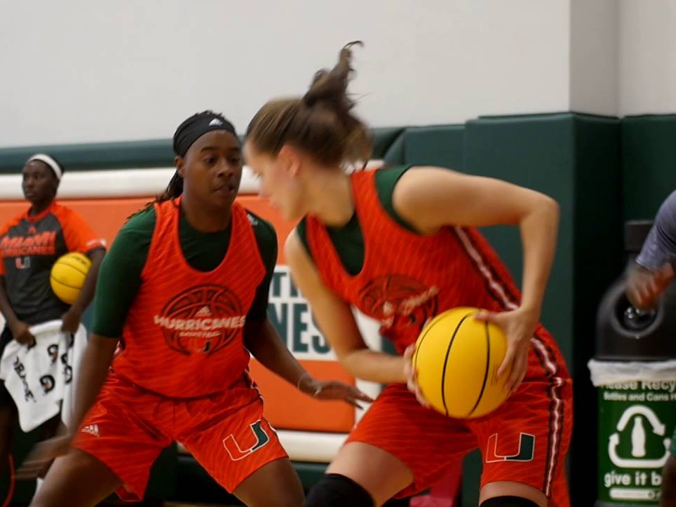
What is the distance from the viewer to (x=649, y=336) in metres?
10.2

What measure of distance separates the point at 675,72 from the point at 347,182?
552 centimetres

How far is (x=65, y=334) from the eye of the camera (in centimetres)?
1173

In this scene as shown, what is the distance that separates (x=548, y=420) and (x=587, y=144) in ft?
17.2

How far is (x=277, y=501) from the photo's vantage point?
6.96 metres

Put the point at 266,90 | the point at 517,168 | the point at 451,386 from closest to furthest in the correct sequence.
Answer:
the point at 451,386
the point at 517,168
the point at 266,90

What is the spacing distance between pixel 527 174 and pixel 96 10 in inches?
165

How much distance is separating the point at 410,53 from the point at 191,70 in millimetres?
1985

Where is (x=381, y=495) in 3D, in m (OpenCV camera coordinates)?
(0.11, 0.63, 6.08)

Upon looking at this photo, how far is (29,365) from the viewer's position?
453 inches

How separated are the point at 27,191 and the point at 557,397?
6.83 metres

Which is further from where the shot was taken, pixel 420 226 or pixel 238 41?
pixel 238 41

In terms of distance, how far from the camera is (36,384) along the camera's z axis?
1148 centimetres

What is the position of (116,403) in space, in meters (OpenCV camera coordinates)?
(-0.70, 0.47, 7.41)

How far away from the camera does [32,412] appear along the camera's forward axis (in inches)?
453

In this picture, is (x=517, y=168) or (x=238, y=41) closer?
(x=517, y=168)

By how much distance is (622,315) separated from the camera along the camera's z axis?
10.5 m

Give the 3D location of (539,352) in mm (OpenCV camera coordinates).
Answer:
(523, 256, 6079)

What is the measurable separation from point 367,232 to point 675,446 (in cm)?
287

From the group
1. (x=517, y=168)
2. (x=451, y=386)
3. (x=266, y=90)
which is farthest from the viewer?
(x=266, y=90)

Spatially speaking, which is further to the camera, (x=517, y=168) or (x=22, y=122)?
(x=22, y=122)

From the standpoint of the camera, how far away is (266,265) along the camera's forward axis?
25.3ft

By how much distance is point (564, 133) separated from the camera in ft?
35.9
